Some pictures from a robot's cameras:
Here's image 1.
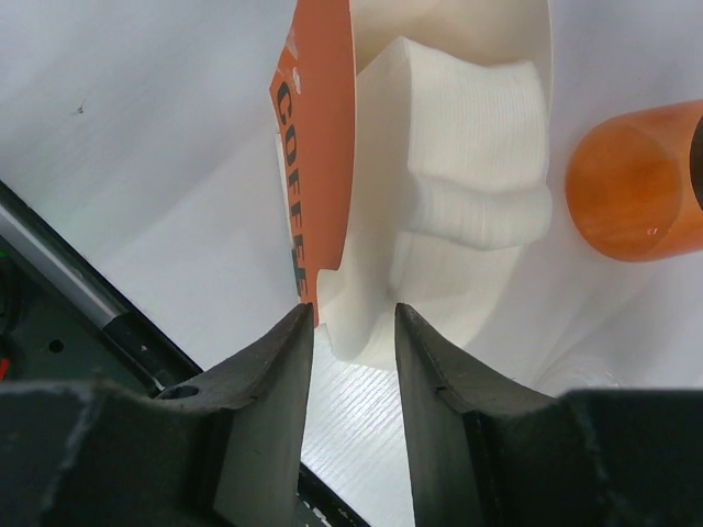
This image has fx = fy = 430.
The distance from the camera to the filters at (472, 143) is 5.1 inches.
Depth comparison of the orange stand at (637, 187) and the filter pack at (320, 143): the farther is the orange stand.
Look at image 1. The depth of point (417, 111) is 5.0 inches.
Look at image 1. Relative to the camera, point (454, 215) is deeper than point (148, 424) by 3.6 inches.
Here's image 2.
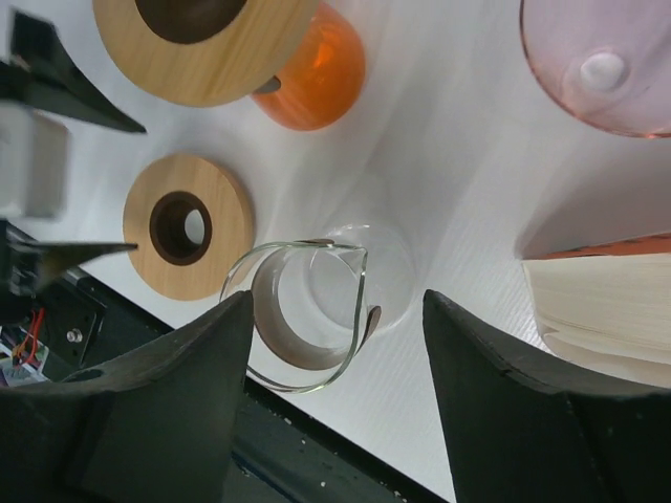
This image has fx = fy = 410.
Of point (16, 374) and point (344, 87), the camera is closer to point (344, 87).
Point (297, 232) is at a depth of 13.0 inches.
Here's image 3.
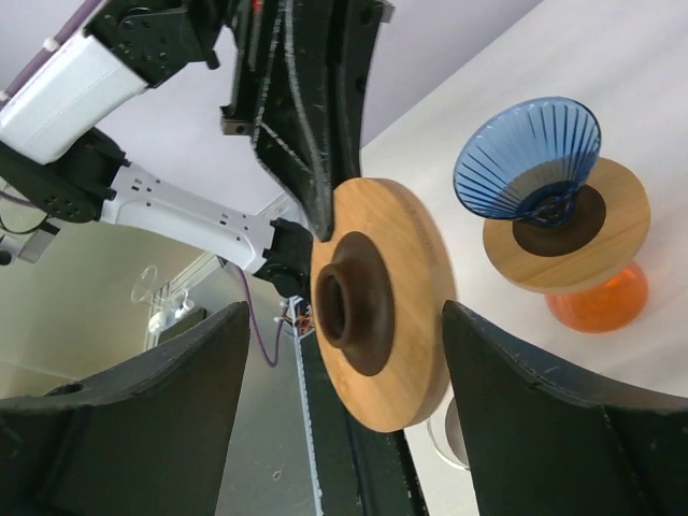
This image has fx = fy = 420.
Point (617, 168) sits 12.4 inches from the camera.
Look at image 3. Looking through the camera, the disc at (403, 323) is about 6.2 inches away.
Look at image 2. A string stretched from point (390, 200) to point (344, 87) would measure 3.4 inches.
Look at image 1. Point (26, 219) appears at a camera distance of 8.1 inches.
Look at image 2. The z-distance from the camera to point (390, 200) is 12.0 inches.
